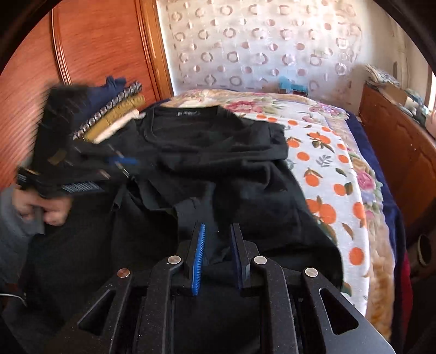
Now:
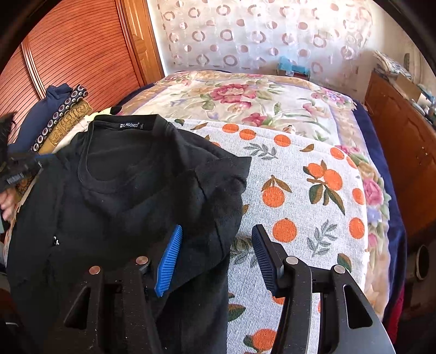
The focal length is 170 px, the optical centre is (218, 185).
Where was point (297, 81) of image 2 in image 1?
[296, 98]
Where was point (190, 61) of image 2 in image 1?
[198, 80]
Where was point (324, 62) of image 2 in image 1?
[320, 79]
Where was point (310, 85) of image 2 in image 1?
[308, 101]
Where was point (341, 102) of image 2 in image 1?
[336, 114]
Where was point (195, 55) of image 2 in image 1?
[203, 76]
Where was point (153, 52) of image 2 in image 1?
[164, 71]
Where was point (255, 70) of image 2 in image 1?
[259, 90]
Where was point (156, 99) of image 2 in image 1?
hidden
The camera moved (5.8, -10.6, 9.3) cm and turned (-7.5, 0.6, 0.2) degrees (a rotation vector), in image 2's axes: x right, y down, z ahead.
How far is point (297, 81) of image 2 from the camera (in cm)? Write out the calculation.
Same point in image 1: (296, 98)
Lens distortion: too large to triangulate
Depth by eye ≈ 81.3 cm
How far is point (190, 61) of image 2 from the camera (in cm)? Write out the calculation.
Same point in image 1: (198, 80)
Lens distortion: too large to triangulate
Depth by eye ≈ 151.6 cm
